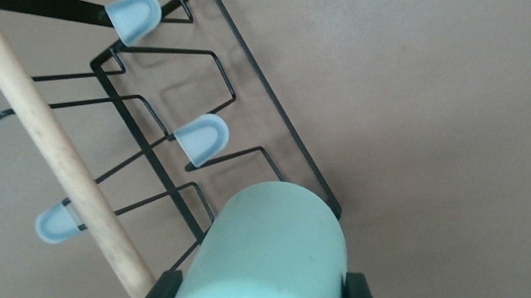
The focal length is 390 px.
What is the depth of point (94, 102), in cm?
34.8
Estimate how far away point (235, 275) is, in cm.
12.5
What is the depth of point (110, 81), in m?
0.351
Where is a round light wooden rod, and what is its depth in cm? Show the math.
Position in the image: (63, 165)
Opposite edges: (40, 151), (65, 135)
Span in the image = sqrt((65 - 40)**2 + (151 - 135)**2) = 30 px
Actual span ~ 1.1 cm
Depth = focal length * actual span / span in the image = 390 * 1.1 / 30 = 14.3 cm
